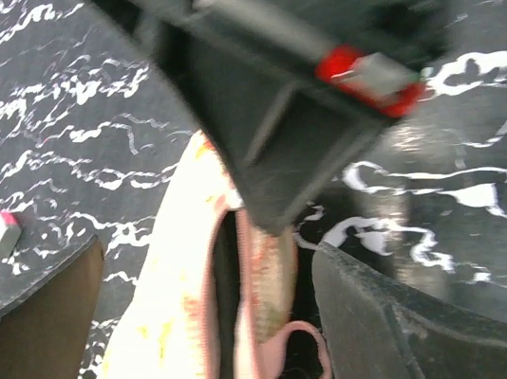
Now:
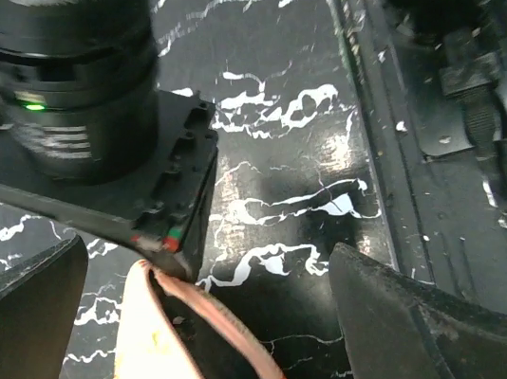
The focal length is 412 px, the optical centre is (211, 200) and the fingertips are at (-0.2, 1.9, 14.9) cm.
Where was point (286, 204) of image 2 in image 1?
[407, 178]
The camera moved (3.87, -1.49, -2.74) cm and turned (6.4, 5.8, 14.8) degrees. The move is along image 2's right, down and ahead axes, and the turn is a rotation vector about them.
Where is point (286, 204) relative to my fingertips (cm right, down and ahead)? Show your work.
Match in image 1: (407, 178)
Lens distortion: small
Corrected for the turn = (407, 178) rotated by (-6.4, -5.8, -14.8) degrees = (352, 182)
Shift in x = 352 - 286 = 66 px
Pixels from centre = 352 - 211 = 141 px
Depth = (focal length * move right - pixels from centre * move ahead) / shift = (412 * 3.87 - 141 * (-2.74)) / 66 = (1594.44 - (-386.34)) / 66 = 1980.78 / 66 = 30.0 cm
Right of the camera = (x - centre x) * depth / focal length = (286 - 211) * 30.0 / 412 = 5.5 cm
Down from the camera = (y - centre y) * depth / focal length = (204 - 200) * 30.0 / 412 = 0.3 cm
Offset = (right, down, depth) - fingertips = (5.5, 0.3, 30.0) - (-0.2, 1.9, 14.9) = (5.7, -1.6, 15.1) cm
Between the fingers? no
